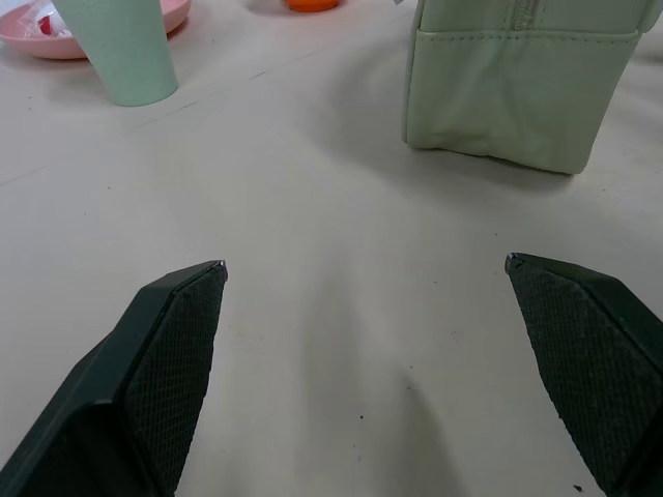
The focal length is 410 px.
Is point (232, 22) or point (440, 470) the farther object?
point (232, 22)

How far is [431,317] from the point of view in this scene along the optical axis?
6.14 inches

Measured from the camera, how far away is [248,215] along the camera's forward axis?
207 mm

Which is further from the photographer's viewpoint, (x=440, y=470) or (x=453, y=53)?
(x=453, y=53)

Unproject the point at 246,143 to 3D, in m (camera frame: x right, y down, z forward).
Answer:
(-0.054, -0.067, 0.257)

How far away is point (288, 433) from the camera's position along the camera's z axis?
129 mm

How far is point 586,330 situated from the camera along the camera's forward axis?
0.071 m

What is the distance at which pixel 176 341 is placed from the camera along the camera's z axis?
7.1cm

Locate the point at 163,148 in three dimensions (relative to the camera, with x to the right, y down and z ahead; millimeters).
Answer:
(-108, -65, 261)

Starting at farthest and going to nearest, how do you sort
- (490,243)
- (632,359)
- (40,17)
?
(40,17)
(490,243)
(632,359)

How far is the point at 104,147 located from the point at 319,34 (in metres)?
0.227

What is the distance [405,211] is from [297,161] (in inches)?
2.95

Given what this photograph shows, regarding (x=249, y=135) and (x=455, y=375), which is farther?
(x=249, y=135)

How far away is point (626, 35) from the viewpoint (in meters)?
0.159

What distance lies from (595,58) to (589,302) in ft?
0.478

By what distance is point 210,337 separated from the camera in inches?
3.53

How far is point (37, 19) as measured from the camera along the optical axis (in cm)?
40.5

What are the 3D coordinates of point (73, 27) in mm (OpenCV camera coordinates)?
(-168, -145, 262)

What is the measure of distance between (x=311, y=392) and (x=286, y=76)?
26.4 centimetres

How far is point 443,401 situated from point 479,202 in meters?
0.107

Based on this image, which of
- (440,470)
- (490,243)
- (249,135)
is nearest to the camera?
(440,470)

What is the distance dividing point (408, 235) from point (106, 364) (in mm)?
148

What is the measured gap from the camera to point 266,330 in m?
0.157
